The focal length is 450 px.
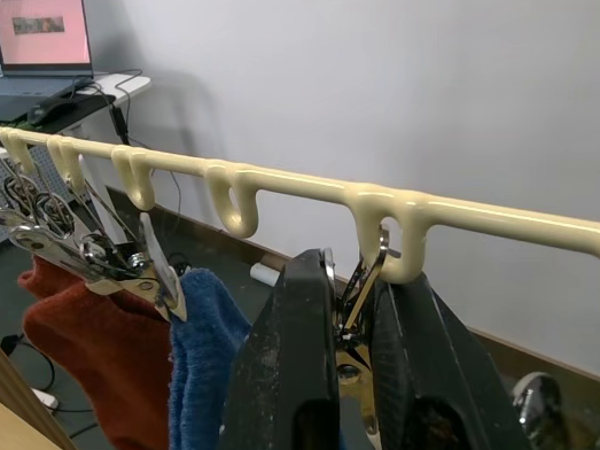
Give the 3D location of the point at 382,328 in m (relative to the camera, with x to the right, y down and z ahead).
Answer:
(0.014, 0.018, 0.079)

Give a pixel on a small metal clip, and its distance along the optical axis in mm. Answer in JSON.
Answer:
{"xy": [363, 285], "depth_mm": 84}

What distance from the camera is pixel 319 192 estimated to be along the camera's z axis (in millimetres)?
90

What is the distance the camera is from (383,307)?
79 mm

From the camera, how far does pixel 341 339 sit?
8.6 cm

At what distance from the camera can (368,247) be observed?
0.277 ft

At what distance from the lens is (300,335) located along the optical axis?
0.068 meters

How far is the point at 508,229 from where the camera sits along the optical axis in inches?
2.85

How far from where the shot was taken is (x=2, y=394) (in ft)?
1.691

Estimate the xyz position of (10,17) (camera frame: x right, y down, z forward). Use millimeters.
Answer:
(-798, -571, 1206)

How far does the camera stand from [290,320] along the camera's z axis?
0.234 feet

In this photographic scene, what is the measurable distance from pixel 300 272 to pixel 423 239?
0.023 metres
